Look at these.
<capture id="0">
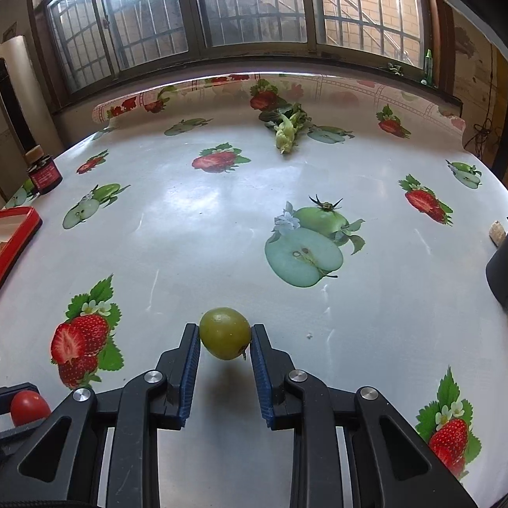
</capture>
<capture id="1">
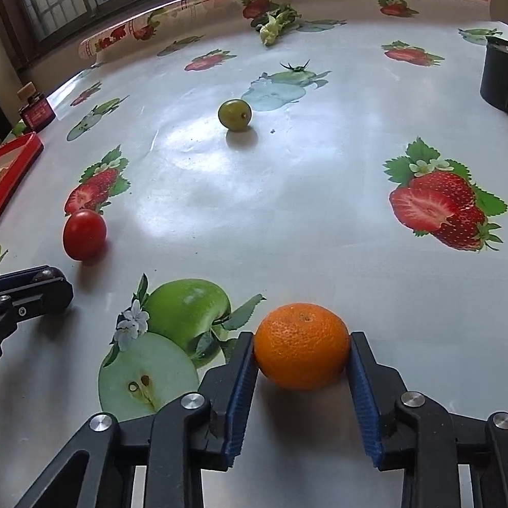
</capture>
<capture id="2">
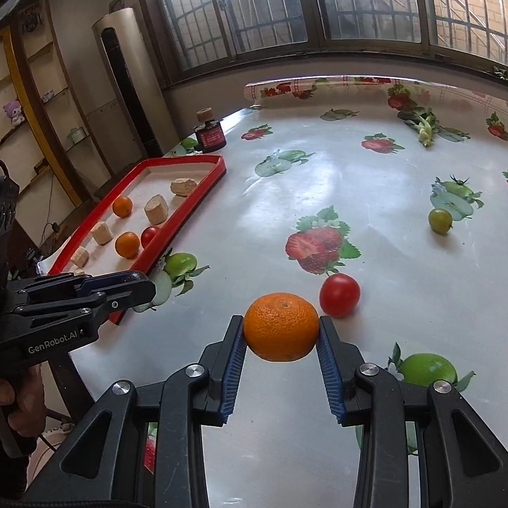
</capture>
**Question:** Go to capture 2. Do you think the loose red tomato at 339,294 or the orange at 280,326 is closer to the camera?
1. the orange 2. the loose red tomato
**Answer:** 1. the orange

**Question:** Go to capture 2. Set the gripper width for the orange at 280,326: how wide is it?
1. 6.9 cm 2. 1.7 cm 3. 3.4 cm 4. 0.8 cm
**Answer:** 3. 3.4 cm

